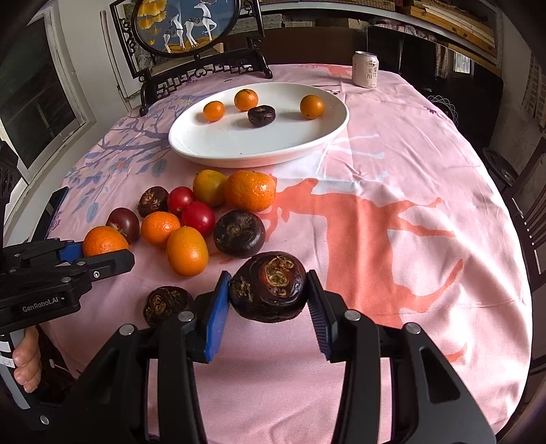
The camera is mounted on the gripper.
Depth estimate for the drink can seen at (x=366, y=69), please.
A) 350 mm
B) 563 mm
A)

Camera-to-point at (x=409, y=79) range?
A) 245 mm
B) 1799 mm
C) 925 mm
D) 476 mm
B)

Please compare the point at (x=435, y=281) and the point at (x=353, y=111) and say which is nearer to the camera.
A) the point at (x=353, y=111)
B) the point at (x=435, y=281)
B)

